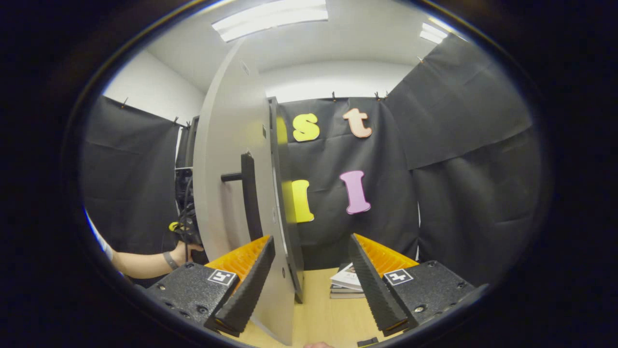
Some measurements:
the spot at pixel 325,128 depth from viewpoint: 97.4 cm.
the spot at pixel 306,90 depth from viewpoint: 112.4 cm.
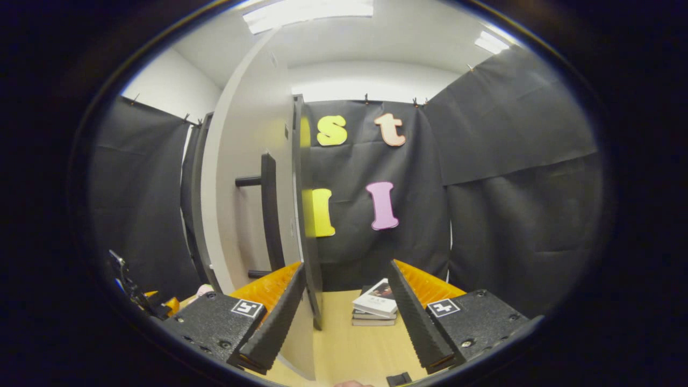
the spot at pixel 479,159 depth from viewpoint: 62.8 cm.
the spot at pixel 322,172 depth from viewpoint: 92.0 cm.
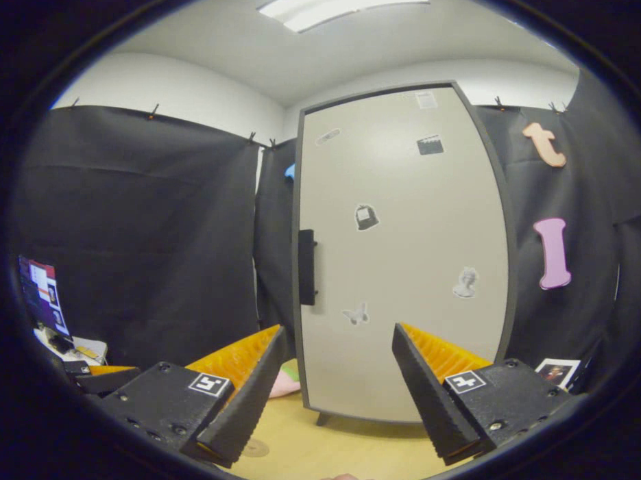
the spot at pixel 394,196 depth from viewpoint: 33.7 cm.
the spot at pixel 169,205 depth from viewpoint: 94.7 cm.
